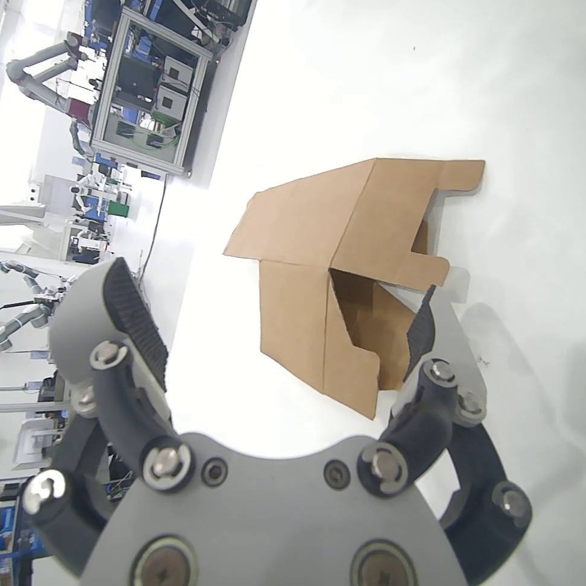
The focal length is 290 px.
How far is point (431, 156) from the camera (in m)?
0.17
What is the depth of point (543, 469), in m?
0.11
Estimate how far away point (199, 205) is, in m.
2.60
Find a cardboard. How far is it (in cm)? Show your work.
Location: (326, 236)
Opposite edges: (290, 371), (379, 158)
Apparent size = sqrt((379 - 290)**2 + (371 - 158)**2) = 231 px
Actual size ~ 15.5 cm
Distance = focal length * actual size / apparent size = 290 * 15.5 / 231 = 19.5 cm
